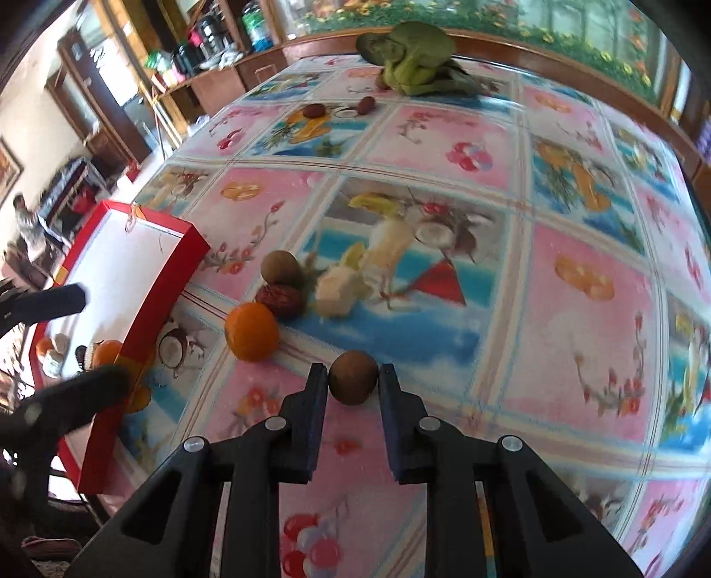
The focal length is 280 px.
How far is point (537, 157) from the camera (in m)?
0.18
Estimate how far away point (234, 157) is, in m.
0.26
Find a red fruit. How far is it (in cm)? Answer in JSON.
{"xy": [294, 522], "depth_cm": 10.4}
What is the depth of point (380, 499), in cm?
10.5
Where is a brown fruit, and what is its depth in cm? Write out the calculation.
Position in the image: (354, 372)
Edges: (332, 363), (372, 391)
Span in pixels = sqrt((372 - 332)**2 + (391 - 363)**2) = 49 px
Actual span ~ 2.2 cm
Depth = focal length * actual span / span in pixels = 280 * 2.2 / 49 = 12.6 cm
